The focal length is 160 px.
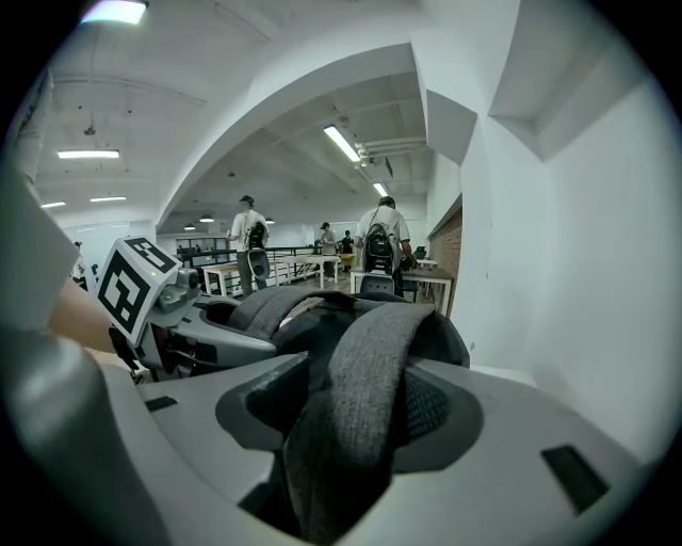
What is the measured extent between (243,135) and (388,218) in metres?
1.745

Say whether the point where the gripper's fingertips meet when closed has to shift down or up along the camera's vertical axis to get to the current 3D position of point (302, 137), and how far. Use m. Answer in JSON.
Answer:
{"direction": "up", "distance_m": 2.860}

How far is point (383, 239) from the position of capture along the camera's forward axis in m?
1.405

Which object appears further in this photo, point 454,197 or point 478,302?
point 454,197

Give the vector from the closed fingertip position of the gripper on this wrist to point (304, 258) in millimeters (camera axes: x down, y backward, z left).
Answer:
(-524, -4541, 1064)

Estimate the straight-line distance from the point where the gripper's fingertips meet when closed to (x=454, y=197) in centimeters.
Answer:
149.5

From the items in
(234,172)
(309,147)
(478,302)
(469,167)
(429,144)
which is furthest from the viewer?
(234,172)

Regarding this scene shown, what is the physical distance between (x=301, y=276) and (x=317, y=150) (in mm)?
3928

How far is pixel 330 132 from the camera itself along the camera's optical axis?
2200 millimetres

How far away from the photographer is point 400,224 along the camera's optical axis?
1.576 meters

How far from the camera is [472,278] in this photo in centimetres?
51.7

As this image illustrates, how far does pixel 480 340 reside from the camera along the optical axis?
1.270 feet

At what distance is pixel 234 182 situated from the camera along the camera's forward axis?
4.115 metres

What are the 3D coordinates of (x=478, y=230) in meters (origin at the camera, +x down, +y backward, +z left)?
(-0.156, -0.461, -0.493)

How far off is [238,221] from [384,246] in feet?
6.990

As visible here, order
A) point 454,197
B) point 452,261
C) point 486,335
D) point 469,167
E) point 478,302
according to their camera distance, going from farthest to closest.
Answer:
point 452,261 > point 454,197 > point 469,167 > point 478,302 > point 486,335

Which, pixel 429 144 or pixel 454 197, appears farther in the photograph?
pixel 454 197

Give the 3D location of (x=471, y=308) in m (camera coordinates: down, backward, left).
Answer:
(0.127, -0.498, -0.487)

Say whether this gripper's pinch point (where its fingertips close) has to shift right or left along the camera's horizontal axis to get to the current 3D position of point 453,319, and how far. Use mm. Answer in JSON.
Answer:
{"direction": "right", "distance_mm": 597}

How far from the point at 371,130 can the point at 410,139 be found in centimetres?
85.6

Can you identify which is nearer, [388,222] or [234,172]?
[388,222]

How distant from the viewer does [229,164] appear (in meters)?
3.132

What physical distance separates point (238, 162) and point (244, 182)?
46.86 inches

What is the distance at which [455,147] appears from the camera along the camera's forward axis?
0.539 metres

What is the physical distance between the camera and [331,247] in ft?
16.386

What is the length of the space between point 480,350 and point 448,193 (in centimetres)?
153.9

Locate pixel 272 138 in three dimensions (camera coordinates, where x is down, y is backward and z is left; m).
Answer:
(-2.739, -2.517, 1.371)
